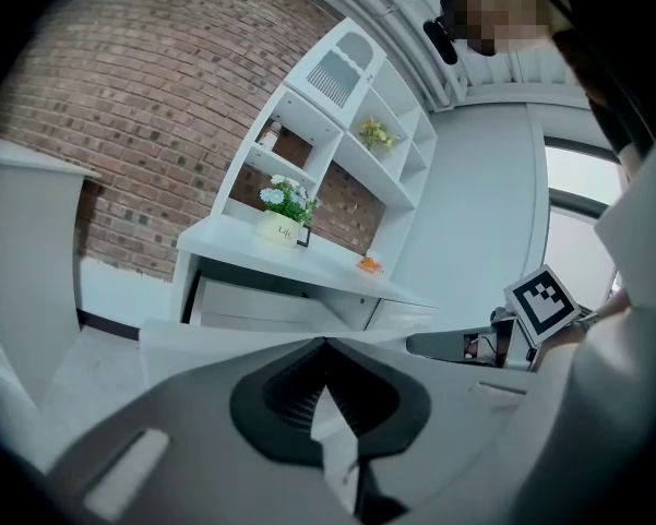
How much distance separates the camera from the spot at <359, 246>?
About 126.7 cm
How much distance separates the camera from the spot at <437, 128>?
About 126.3 cm
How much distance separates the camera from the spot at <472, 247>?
About 93.7 cm
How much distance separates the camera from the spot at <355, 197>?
About 108.6 cm
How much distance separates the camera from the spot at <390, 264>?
About 104.2 cm
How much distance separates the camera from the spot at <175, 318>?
About 16.5 cm
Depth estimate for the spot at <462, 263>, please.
About 96.9 cm
